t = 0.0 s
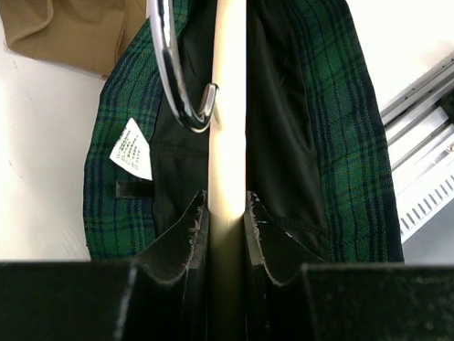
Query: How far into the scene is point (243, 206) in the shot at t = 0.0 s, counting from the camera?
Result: 12.1 cm
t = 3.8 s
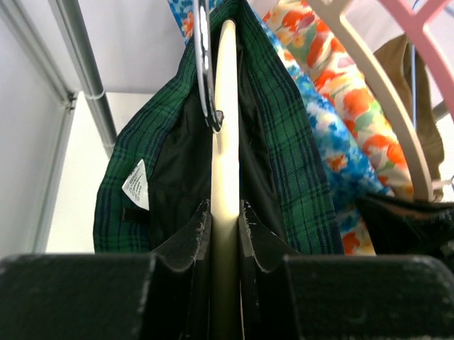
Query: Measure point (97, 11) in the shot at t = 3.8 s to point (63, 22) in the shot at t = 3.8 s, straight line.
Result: 35.1 cm
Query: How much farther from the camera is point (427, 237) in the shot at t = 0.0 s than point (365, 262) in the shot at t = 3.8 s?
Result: 43.4 cm
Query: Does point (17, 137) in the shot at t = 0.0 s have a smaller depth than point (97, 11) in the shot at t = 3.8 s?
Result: yes
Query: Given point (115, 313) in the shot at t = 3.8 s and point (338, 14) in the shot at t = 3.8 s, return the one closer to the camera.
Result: point (115, 313) in the shot at t = 3.8 s
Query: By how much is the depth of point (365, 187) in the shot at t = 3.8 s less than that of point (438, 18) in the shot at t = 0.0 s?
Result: 19.2 cm
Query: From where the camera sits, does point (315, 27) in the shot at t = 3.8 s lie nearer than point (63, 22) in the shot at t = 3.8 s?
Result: no
